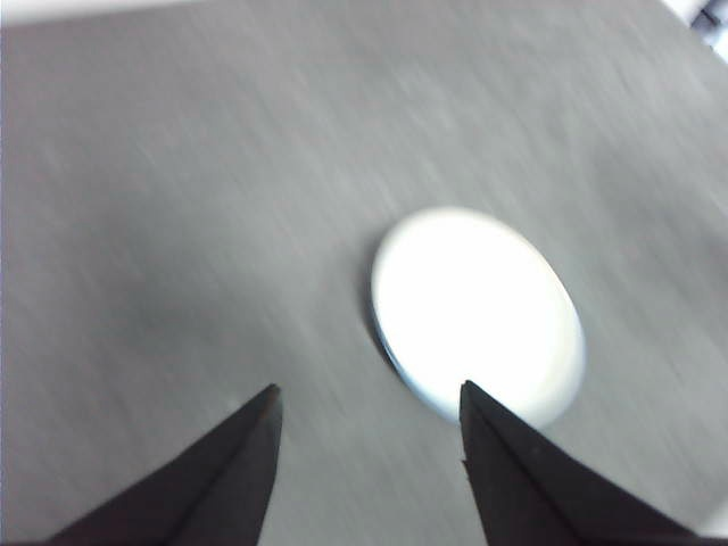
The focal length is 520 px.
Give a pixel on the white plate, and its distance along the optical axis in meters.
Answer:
(479, 314), 0.494 meters

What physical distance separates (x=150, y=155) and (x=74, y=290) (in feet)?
0.494

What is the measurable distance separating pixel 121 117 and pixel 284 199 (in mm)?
177

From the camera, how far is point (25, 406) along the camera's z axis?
369 mm

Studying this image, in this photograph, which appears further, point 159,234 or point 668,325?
point 668,325

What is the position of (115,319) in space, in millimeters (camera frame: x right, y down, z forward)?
(-205, 36, 413)

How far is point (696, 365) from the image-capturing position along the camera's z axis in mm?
531

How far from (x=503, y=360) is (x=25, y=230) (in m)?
0.427

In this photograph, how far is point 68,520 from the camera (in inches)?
13.51

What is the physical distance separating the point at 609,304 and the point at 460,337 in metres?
0.181

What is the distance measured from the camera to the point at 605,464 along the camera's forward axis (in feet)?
1.495

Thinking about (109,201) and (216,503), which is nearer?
(216,503)

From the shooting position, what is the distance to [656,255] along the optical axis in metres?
0.593

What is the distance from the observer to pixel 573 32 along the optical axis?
2.538ft

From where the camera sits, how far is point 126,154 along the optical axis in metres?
0.488

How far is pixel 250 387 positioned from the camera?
412 mm

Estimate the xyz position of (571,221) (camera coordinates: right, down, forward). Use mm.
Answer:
(226, -60, 588)

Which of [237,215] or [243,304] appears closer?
[243,304]
